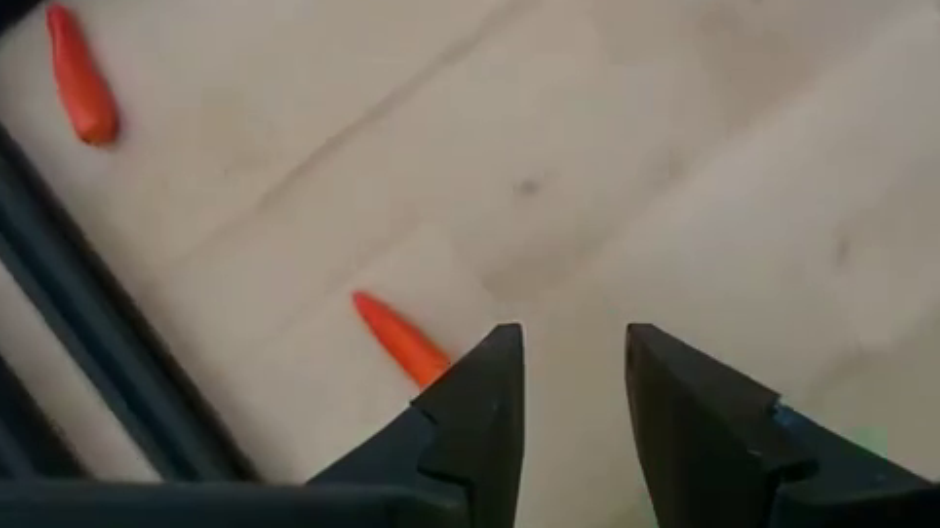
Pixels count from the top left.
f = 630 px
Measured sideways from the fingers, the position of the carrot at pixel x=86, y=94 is 17 centimeters left.
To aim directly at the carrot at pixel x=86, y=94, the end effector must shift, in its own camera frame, up.
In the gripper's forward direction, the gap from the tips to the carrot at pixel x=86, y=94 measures 15 centimeters.
